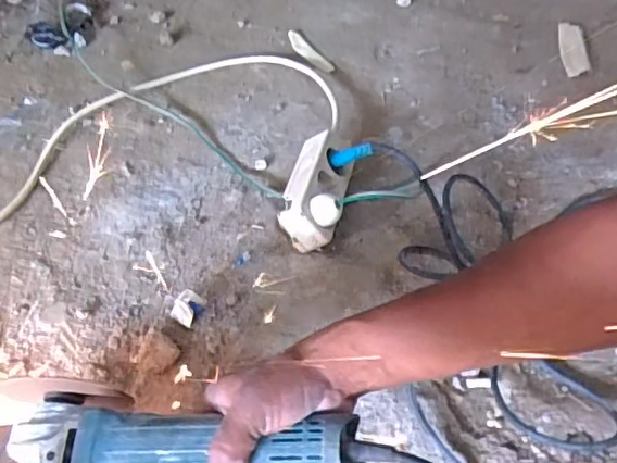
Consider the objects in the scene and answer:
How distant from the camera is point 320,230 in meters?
0.664

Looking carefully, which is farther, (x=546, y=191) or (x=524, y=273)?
(x=546, y=191)

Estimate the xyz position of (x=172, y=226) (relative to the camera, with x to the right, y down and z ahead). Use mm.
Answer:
(-160, -6, 743)

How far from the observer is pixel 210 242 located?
0.726 meters

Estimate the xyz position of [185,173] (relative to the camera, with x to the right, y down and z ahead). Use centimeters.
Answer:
(-15.5, -7.3, 79.9)

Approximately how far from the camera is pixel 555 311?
38.0 cm

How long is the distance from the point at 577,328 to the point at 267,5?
0.819 metres

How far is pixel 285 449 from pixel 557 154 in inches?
21.88

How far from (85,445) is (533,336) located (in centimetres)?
30.3

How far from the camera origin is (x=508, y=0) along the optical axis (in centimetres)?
101.4

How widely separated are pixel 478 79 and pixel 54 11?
657mm

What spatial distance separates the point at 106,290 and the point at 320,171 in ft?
0.880

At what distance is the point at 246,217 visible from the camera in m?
0.748

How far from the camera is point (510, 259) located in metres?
0.396

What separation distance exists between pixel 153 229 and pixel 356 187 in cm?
25.0

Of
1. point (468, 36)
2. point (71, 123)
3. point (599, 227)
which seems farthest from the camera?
point (468, 36)

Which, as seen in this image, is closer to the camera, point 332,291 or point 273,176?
point 332,291

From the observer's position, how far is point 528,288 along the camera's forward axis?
1.266ft

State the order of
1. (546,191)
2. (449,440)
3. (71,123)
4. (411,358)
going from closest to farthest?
(411,358), (449,440), (546,191), (71,123)

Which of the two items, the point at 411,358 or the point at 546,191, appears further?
the point at 546,191

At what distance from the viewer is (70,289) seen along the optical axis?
690 millimetres

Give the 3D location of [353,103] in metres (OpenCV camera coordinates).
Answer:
(0.063, -0.177, 0.876)

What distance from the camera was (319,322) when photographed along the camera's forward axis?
0.647m
